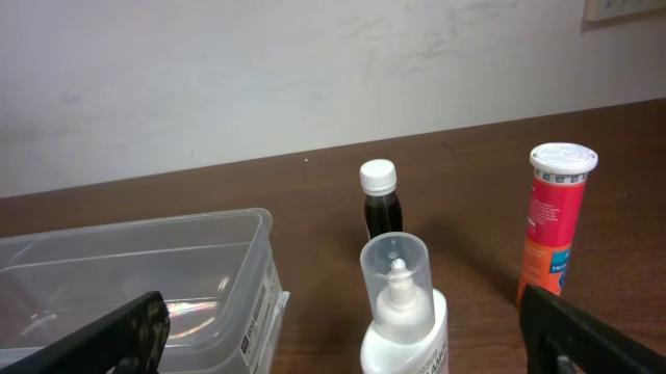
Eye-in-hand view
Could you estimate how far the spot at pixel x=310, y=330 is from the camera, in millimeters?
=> About 292 mm.
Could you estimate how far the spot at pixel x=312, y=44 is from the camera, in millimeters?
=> About 558 mm.
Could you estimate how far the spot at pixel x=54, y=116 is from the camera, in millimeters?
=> About 640 mm.
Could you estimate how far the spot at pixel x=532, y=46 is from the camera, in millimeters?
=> About 543 mm.
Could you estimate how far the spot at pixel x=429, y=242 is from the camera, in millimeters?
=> About 358 mm.
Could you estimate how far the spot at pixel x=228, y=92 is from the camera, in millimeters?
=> About 602 mm.
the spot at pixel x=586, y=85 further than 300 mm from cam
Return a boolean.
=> True
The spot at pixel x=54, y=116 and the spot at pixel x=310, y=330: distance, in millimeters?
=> About 669 mm.
